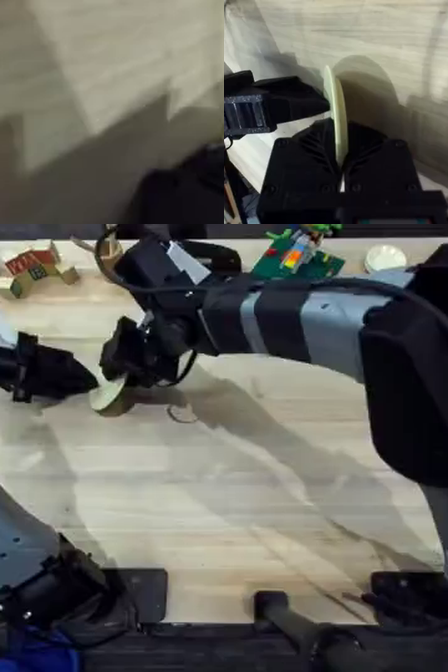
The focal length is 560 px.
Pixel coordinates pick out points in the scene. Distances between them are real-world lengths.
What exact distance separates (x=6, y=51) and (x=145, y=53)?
0.151 ft

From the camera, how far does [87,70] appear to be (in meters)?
0.108

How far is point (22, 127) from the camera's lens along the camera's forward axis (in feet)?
0.323

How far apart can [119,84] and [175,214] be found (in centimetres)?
4.3

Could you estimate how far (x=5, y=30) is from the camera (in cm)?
8.5

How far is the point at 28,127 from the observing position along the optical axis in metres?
0.100

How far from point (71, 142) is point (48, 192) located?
0.036 ft

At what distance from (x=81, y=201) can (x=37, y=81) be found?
4.1cm

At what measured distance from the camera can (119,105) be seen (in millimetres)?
126

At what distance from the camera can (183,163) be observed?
0.186 metres

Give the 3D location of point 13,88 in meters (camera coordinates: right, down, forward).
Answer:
(-0.016, -0.004, 0.092)

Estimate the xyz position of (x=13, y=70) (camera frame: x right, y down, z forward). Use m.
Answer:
(-0.016, -0.007, 0.090)

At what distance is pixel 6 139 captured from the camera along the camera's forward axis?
0.096 m

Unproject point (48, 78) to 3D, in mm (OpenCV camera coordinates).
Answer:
(-11, -6, 99)

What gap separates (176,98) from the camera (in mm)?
152

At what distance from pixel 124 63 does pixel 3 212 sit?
0.040m

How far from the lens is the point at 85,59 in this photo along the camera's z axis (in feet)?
0.351

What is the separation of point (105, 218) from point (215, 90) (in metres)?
0.062
